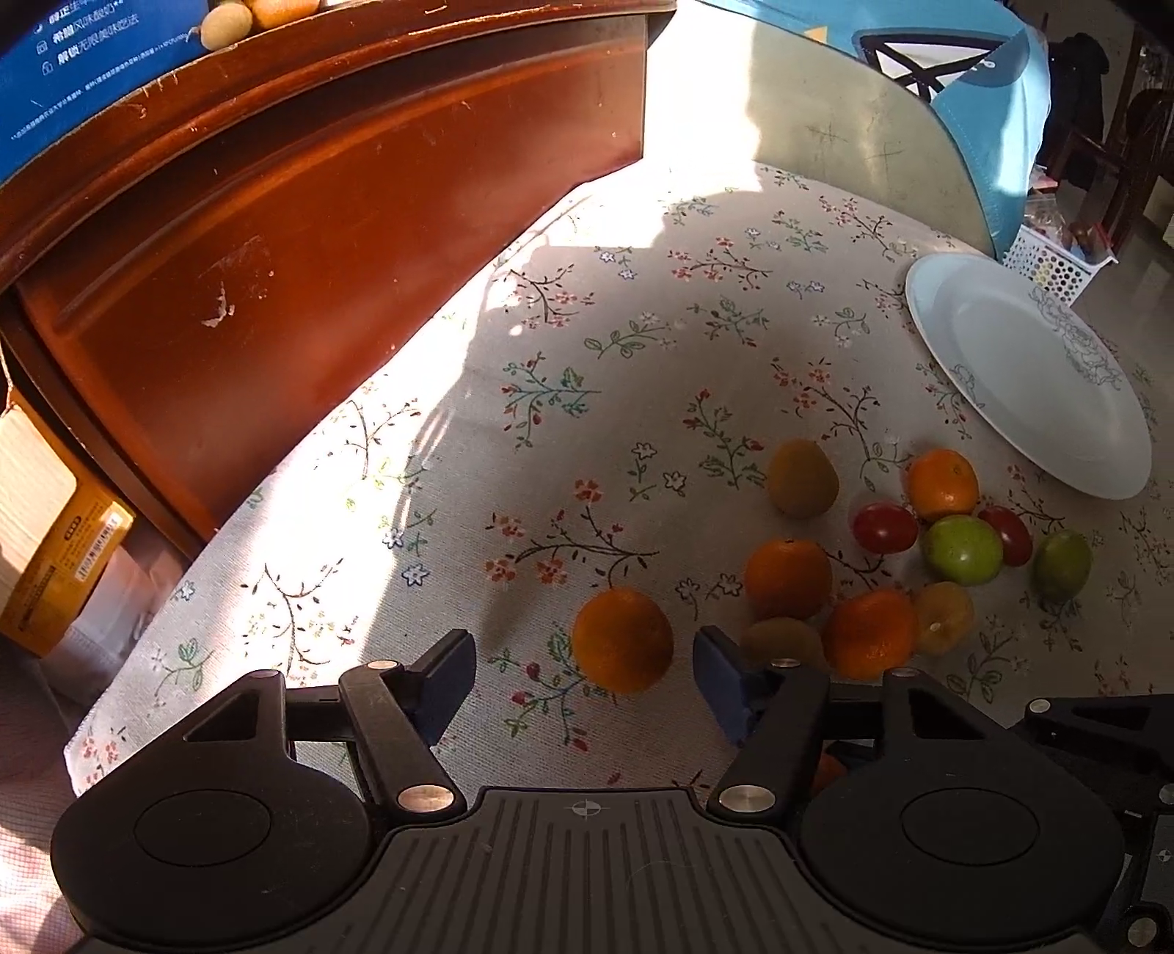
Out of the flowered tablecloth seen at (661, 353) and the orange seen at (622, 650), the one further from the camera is the flowered tablecloth.
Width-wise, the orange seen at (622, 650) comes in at 3.1cm.
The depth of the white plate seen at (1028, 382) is 24.3cm.
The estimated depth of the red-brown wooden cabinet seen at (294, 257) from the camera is 18.6cm.
